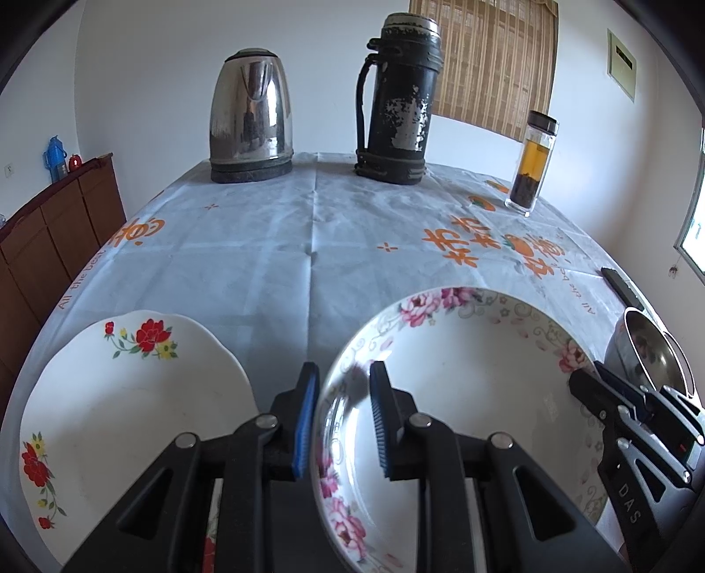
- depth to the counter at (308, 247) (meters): 0.26
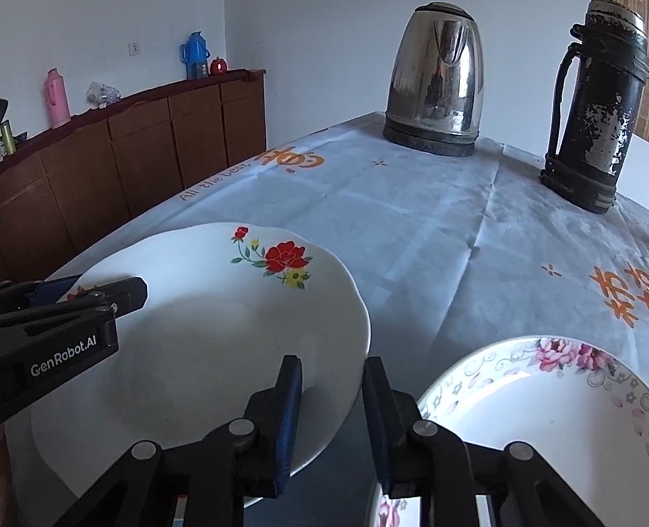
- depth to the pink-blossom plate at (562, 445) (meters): 0.11
